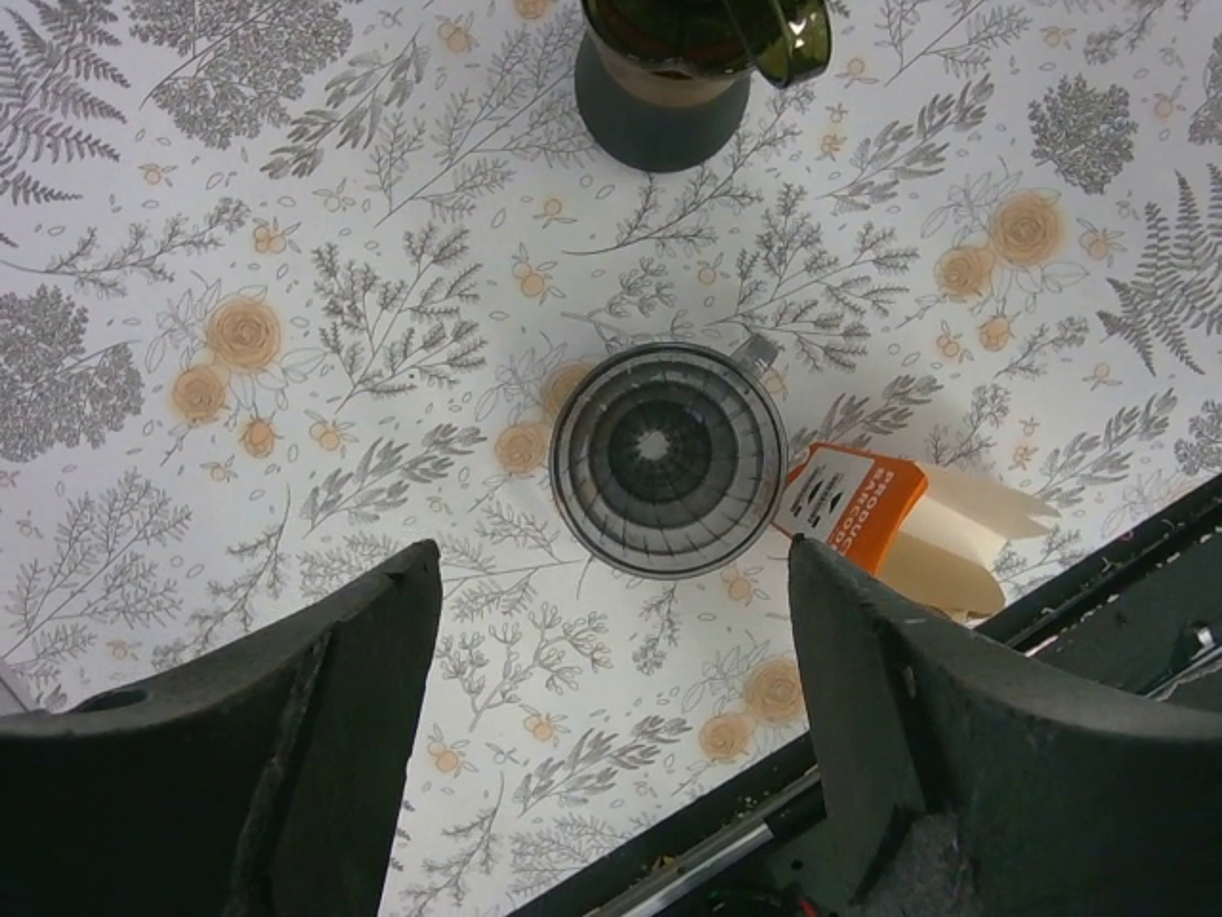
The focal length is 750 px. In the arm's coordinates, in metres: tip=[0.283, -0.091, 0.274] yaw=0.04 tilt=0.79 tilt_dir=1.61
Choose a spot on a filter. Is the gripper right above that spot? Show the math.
Filter: at (669, 444)
Going straight down, the gripper lands at: (616, 467)
Offset right in the image ≈ 0.029 m
Offset up in the image ≈ 0.010 m
Image right, in the arm's axes = (cos(yaw), sin(yaw)) = (cos(0.04), sin(0.04)) = (0.999, 0.040)
Image up, in the arm's axes = (-sin(yaw), cos(yaw)) = (-0.040, 0.999)
Move = offset right · image right + offset up · image up = 0.029 · (0.999, 0.040) + 0.010 · (-0.040, 0.999) = (0.029, 0.011) m
New position = tip + move = (0.283, -0.091) + (0.029, 0.011) = (0.312, -0.080) m
Distance to move = √(0.029² + 0.011²) = 0.031 m
Lined up (within 0.02 m)? 0.031 ≥ 0.02, so no
